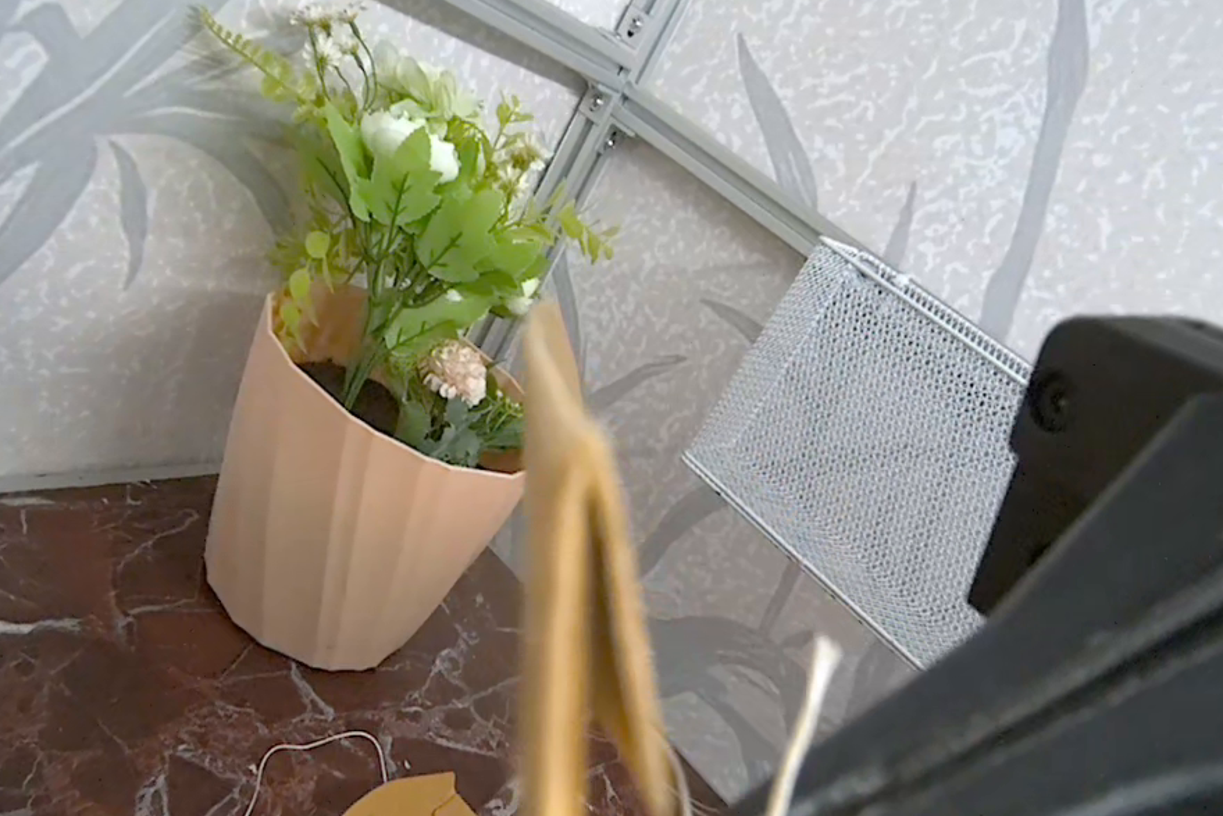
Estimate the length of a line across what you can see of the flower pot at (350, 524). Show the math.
Real size: about 16.1 cm
Edge pixels: (226, 445), (443, 595)
Size in pixels = sqrt((443 - 226)^2 + (595 - 445)^2) = 264 px
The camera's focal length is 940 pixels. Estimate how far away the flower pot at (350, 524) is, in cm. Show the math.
Depth = focal length * real size / size in pixels = 940 * 16.1 / 264 = 57.3 cm
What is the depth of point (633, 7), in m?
0.791
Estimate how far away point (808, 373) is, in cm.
70.0
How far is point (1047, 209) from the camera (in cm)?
66.0
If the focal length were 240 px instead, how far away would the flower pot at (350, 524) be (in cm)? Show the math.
Depth = focal length * real size / size in pixels = 240 * 16.1 / 264 = 14.6 cm
